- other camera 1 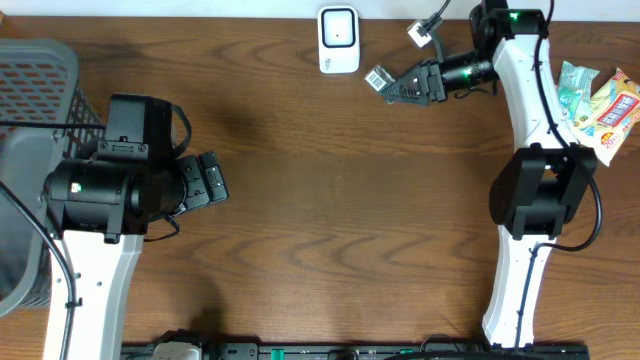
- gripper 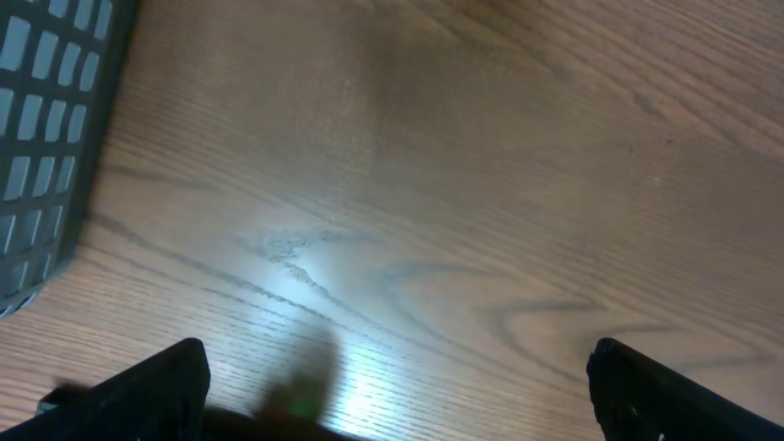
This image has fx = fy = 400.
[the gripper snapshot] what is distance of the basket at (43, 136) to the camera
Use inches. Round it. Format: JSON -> {"estimate_in": 9}
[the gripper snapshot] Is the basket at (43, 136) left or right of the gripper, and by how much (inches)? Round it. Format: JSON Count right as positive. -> {"right_in": -8}
